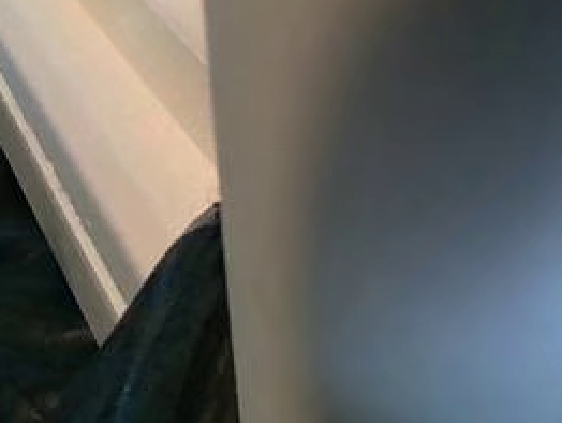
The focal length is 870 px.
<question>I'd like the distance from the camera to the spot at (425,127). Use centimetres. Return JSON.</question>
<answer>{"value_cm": 5.0}</answer>
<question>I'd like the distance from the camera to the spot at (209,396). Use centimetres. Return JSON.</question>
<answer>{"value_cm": 6.6}</answer>
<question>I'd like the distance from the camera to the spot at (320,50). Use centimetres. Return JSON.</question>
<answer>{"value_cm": 5.2}</answer>
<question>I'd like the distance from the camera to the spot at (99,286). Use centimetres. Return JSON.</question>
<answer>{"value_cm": 18.4}</answer>
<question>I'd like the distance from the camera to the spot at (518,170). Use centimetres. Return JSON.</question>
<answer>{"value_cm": 5.0}</answer>
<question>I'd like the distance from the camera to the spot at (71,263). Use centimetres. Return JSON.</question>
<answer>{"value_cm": 19.8}</answer>
